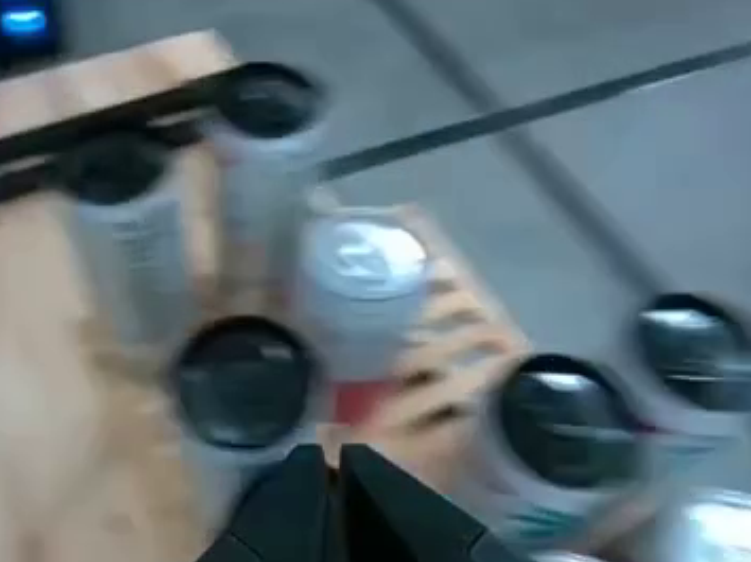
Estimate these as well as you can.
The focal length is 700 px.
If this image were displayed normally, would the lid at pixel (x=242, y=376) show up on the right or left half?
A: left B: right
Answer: A
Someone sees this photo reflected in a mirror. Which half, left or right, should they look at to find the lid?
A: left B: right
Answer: B
